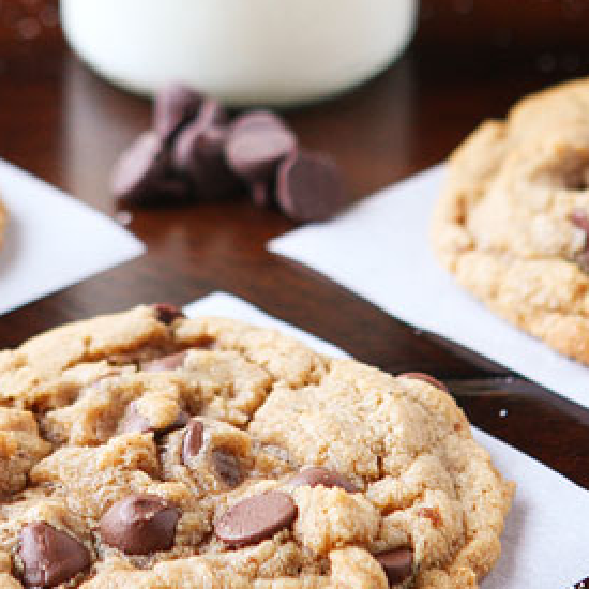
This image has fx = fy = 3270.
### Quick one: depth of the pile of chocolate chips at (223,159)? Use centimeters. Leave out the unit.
57.5

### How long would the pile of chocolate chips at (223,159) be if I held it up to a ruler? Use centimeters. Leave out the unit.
3.8

